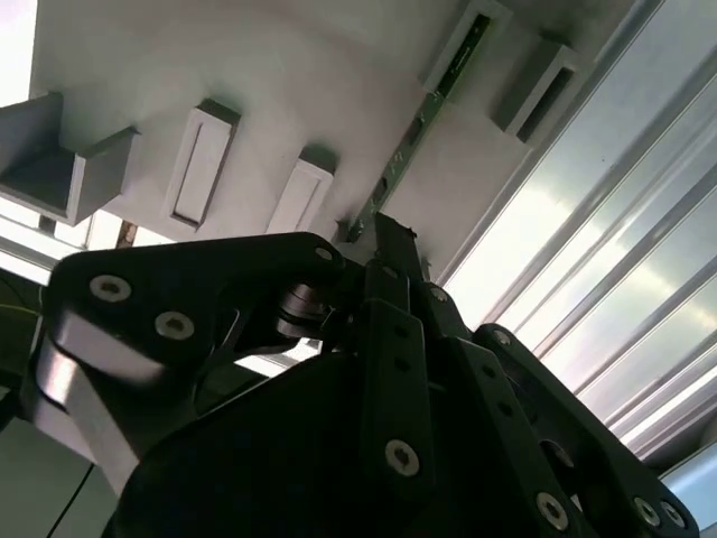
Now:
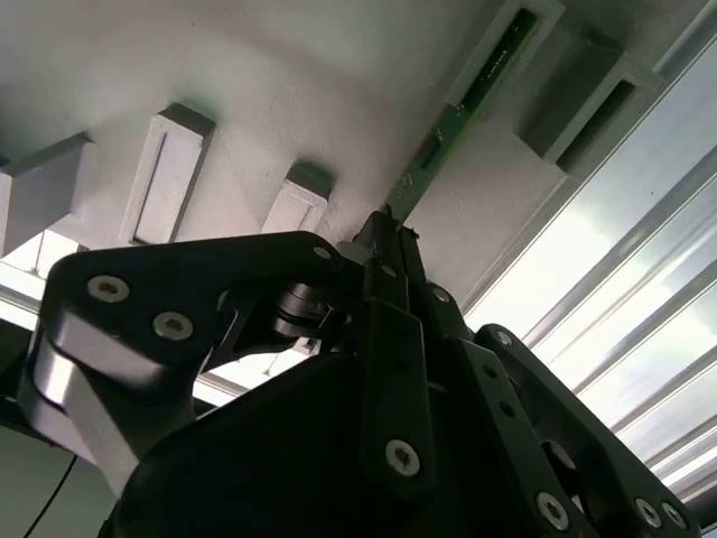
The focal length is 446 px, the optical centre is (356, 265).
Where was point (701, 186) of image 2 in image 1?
[644, 154]
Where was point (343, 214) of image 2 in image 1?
[346, 188]
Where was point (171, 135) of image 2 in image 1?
[206, 124]
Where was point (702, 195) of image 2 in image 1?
[646, 162]
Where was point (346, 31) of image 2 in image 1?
[345, 36]
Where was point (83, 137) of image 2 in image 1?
[132, 129]
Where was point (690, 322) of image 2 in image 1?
[646, 273]
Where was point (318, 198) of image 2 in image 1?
[326, 174]
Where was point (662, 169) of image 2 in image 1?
[611, 141]
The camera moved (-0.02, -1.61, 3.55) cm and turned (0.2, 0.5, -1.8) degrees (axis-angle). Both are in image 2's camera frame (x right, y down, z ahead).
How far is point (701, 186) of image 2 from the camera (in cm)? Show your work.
In image 1: (644, 154)
Lens distortion: small
Without the rotation = (644, 154) rotated by (-0.2, -0.5, 1.8) degrees = (642, 165)
Shift in x = 642 − 701 = -59 px
Pixels from centre = 642 − 356 = 286 px
Depth = (focal length × move right − pixels from centre × move ahead) ÷ shift = (446 × (-0.02) − 286 × 3.55) ÷ (-59) = (-8.92 − 1015.3) ÷ (-59) = -1024.22 ÷ (-59) = 17.4 cm
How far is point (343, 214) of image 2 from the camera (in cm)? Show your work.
In image 1: (346, 188)
Lens distortion: small
Without the rotation = (346, 188) rotated by (-0.2, -0.5, 1.8) degrees = (345, 189)
Shift in y = 189 − 214 = -25 px
Pixels from centre = 189 − 265 = -76 px
Depth = (focal length × move down − pixels from centre × move ahead) ÷ shift = (446 × (-1.61) − (-76) × 3.55) ÷ (-25) = (-718.06 − (-269.8)) ÷ (-25) = -448.26 ÷ (-25) = 17.9 cm
